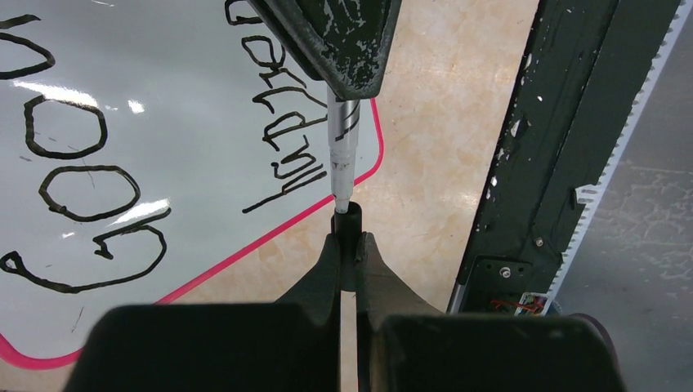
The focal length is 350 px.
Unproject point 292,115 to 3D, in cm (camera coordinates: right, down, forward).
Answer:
(-4.6, -6.1, 27.0)

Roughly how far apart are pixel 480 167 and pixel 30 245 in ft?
1.23

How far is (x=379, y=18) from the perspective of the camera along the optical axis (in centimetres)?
8.9

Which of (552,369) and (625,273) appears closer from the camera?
(552,369)

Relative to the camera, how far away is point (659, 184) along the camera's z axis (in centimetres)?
38.4

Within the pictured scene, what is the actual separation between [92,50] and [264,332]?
21.4cm

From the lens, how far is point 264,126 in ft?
0.84

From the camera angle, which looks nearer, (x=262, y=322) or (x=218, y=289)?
(x=262, y=322)

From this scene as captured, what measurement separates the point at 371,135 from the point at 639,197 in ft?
1.03

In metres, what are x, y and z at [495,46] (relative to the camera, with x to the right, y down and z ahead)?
(0.136, -0.141, 0.332)

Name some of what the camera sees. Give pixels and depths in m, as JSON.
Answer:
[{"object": "black base rail", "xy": [565, 139], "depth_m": 0.365}]

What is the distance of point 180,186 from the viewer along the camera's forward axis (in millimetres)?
223

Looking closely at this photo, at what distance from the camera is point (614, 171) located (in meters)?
0.38

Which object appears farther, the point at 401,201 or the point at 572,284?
the point at 572,284

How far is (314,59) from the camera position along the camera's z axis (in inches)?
3.39

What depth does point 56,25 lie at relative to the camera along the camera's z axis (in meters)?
0.17

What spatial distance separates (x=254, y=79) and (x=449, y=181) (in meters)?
0.24

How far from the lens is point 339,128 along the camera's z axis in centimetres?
11.7
